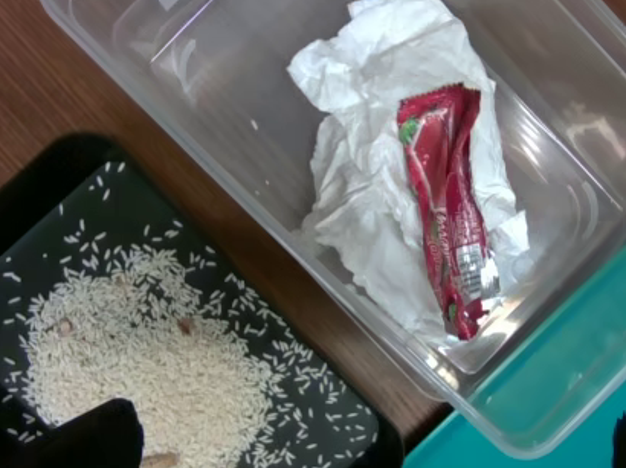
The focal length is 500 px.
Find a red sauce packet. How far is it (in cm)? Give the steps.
Location: (437, 115)
Endpoints: (437, 91), (459, 336)
Apparent span = sqrt((459 - 437)**2 + (336 - 91)**2) = 246 px
True span ~ 13.4 cm
Distance = focal length * true span / apparent span = 500 * 13.4 / 246 = 27.2 cm
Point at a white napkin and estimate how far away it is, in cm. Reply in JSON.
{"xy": [400, 54], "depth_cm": 28.9}
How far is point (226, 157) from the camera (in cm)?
31.1
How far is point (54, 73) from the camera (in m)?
0.304
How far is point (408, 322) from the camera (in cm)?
29.0
